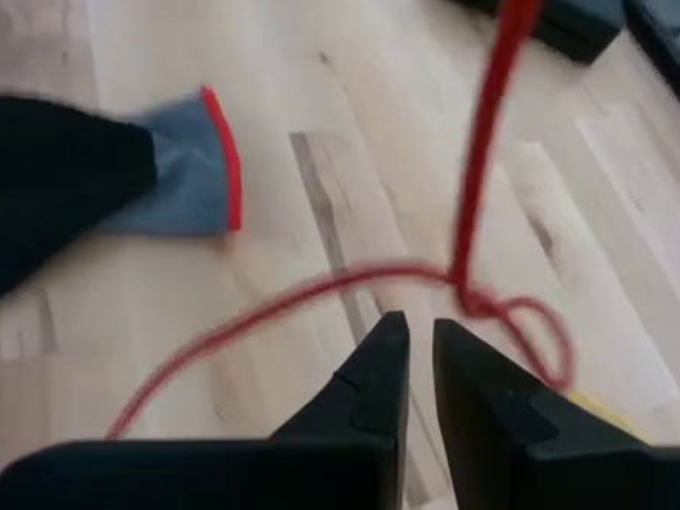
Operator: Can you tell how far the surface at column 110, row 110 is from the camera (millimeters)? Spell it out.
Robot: two hundred fifty millimetres
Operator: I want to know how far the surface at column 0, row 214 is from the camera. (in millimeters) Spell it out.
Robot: two hundred millimetres
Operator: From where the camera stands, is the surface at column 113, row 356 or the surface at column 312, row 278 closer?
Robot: the surface at column 113, row 356
